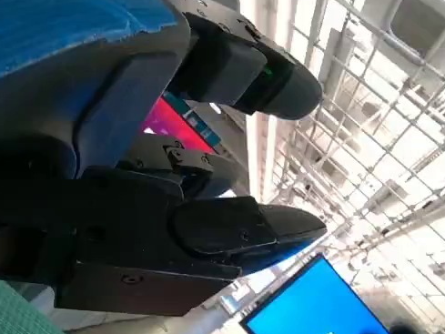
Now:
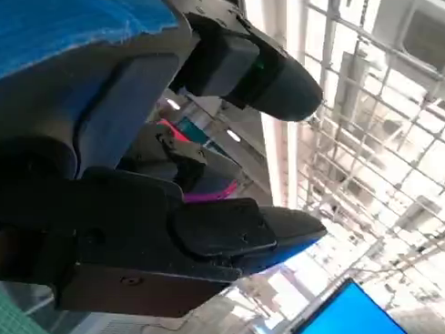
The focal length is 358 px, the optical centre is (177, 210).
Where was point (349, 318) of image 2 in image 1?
[316, 291]
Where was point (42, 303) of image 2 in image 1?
hidden
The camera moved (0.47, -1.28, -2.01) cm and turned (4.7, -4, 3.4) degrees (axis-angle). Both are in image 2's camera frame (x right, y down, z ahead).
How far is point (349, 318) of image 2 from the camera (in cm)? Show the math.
Match in image 1: (316, 291)
Lens distortion: small
Without the rotation = (316, 291) rotated by (-4.7, 4, -3.4) degrees = (355, 316)
Parallax in x = 355 − 349 = 6 px, too small to triangulate
Estimated depth ≈ 102.9 cm
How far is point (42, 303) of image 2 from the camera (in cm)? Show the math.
Match in image 1: hidden, so can't triangulate
Estimated depth ≈ 86.6 cm
